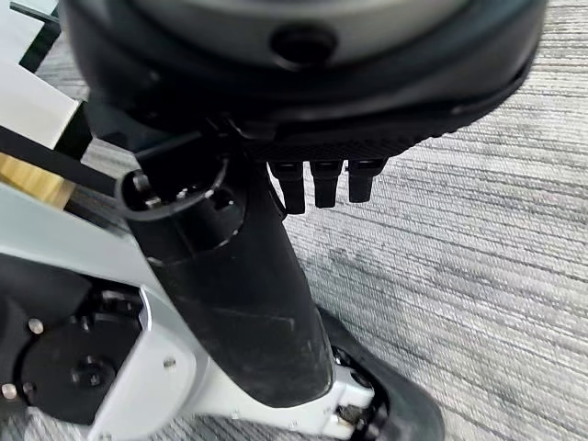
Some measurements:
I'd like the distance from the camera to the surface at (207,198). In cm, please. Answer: 6.0 cm, roughly.
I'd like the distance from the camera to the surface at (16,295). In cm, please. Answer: 9.5 cm, roughly.
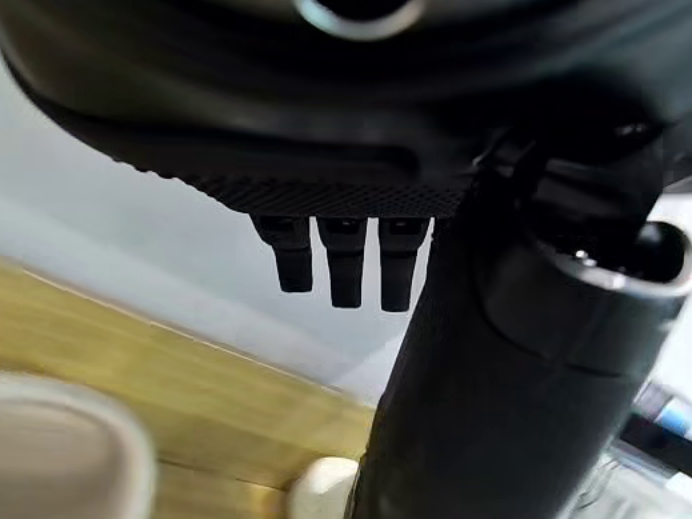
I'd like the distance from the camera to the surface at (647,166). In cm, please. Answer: 4.8 cm, roughly.
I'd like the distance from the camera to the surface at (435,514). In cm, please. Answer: 6.6 cm, roughly.
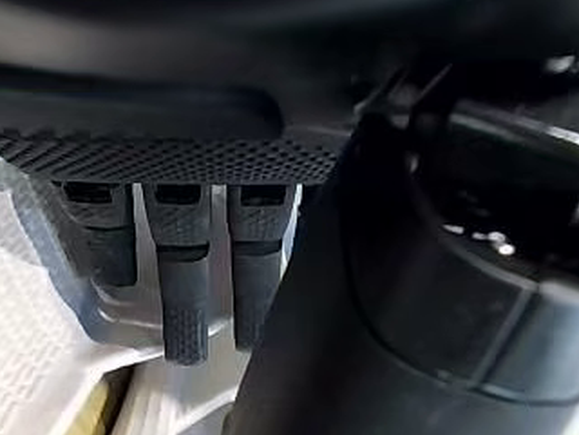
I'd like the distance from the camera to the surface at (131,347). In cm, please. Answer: 21.1 cm, roughly.
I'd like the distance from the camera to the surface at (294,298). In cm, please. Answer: 6.1 cm, roughly.
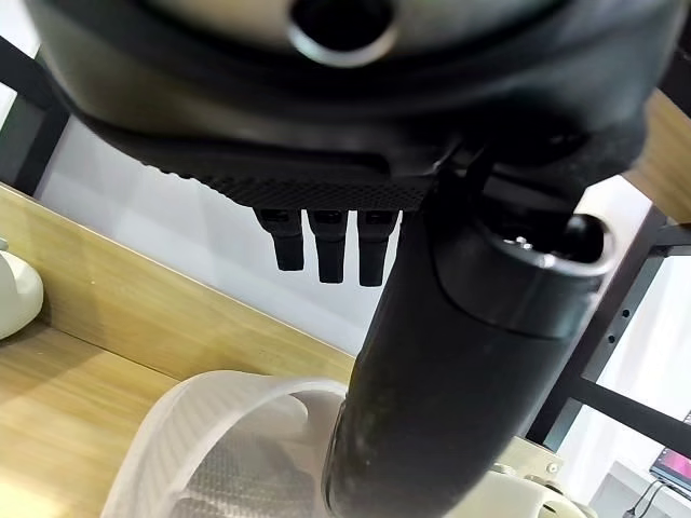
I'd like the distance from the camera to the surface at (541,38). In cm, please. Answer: 3.7 cm, roughly.
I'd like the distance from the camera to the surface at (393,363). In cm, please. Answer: 6.8 cm, roughly.
